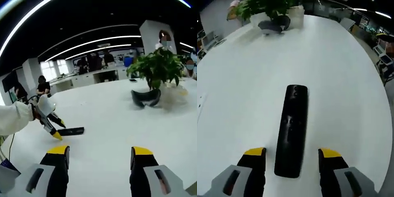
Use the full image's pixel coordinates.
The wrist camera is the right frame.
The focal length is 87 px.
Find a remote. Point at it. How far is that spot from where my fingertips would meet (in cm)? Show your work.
Where the fingertips would meet: at (291, 138), depth ≈ 12.4 cm
Remote: at (291, 131), depth ≈ 12.4 cm
Ahead = object depth - fingertip depth = 12.4 - 12.4 = 0.0 cm
Right of the fingertips ≈ 0.1 cm
Down from the fingertips ≈ -1.1 cm
Distance = √(ahead² + right² + down²) = √(0.0² + 0.1² + (-1.1)²) = 1.1 cm
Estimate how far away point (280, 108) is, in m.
0.153
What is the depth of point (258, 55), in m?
0.220
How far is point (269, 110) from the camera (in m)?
0.151
